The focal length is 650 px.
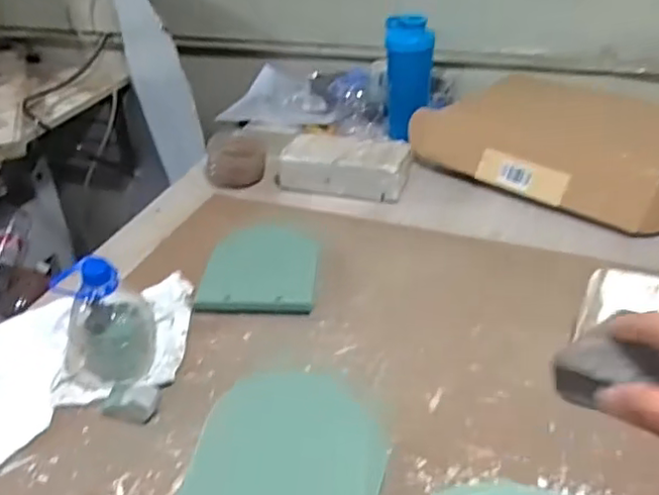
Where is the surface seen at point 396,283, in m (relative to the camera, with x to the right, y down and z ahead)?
(0.089, 0.048, 0.867)

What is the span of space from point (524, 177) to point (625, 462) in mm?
516

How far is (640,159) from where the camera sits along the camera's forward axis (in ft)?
3.12

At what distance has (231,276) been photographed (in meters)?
0.83

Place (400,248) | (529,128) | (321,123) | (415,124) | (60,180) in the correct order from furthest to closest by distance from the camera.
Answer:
(60,180) → (321,123) → (415,124) → (529,128) → (400,248)

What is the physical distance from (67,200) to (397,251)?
1.41 metres

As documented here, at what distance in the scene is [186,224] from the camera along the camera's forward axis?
102.0 cm

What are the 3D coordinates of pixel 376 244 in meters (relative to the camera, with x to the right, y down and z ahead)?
(0.070, -0.004, 0.957)

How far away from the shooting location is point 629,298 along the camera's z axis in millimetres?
660

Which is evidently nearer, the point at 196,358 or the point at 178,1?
the point at 196,358

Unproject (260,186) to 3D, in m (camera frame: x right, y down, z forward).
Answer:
(-0.120, -0.107, 1.125)

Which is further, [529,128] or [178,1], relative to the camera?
[178,1]

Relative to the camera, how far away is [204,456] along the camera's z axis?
0.56 meters

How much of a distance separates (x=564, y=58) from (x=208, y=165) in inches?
30.43

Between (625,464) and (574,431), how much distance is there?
52 millimetres

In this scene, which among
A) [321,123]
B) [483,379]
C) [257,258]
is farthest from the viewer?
[321,123]

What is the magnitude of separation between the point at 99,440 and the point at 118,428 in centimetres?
2.2

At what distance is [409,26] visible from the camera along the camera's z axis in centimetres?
116.1

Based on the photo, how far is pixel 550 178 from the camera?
1013 millimetres

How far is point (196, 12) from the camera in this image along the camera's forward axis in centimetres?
162.7

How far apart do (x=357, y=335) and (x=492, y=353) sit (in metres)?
0.16

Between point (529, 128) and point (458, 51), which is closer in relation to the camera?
point (529, 128)

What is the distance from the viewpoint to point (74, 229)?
202.0 centimetres
